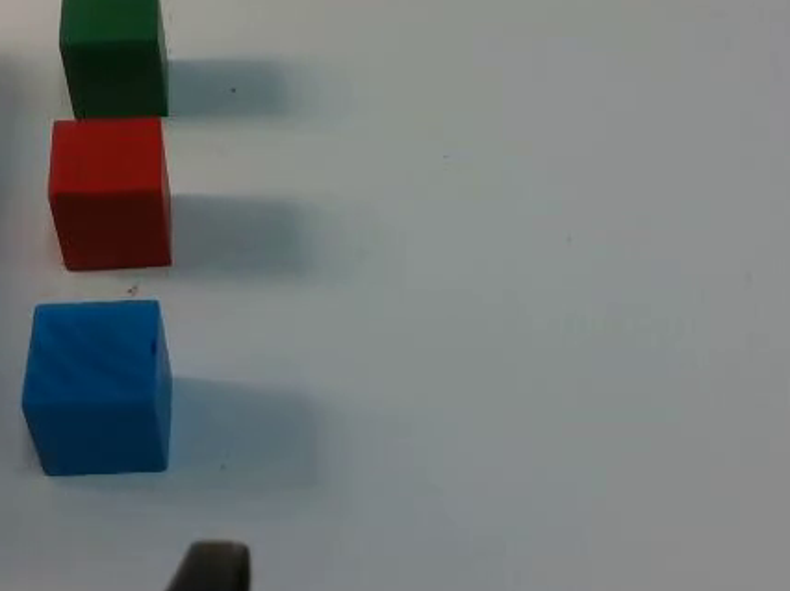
### Someone sees this photo reflected in a mirror. Which half, left or right, should they look at to find the red cube at 106,178?
right

### With pixel x increasing to the right, is the red cube at 106,178's x-coordinate minus the image centre's x positive or negative?
negative

